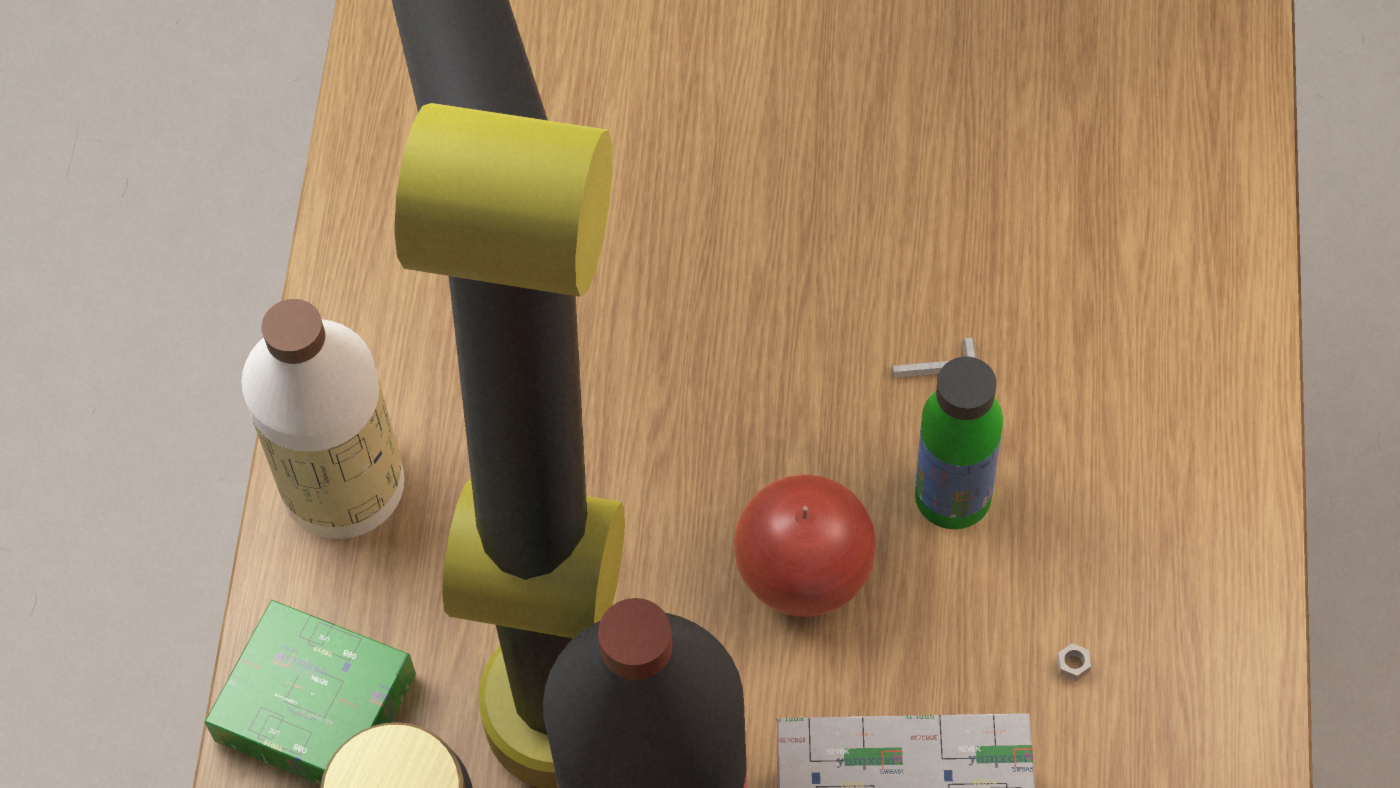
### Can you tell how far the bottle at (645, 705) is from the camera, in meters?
1.13 meters

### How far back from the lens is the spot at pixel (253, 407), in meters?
1.38 meters

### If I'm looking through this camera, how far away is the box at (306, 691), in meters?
1.41 meters

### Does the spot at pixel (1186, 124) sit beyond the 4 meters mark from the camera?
No

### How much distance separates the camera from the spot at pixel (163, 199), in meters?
2.36 meters

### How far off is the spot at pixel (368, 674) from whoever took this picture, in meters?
1.41 meters

